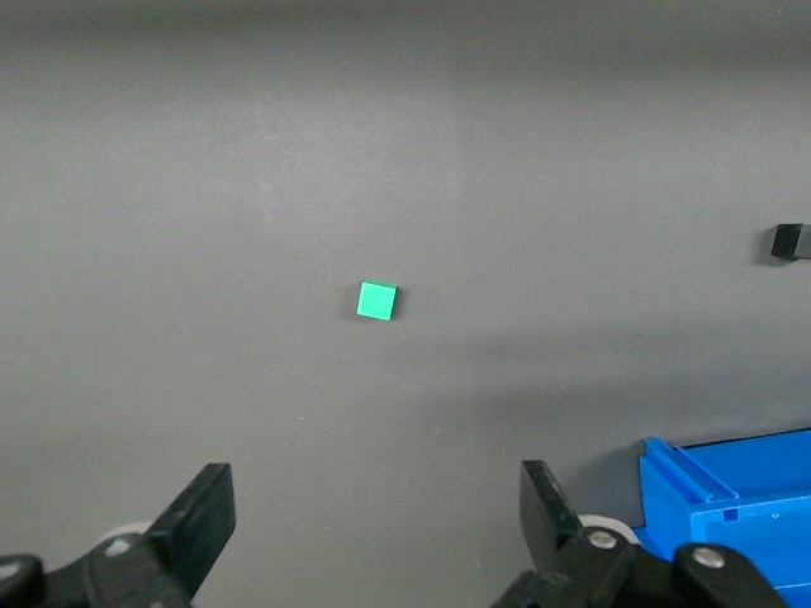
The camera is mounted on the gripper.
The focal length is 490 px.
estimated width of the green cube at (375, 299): 39mm
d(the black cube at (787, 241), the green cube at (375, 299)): 456mm
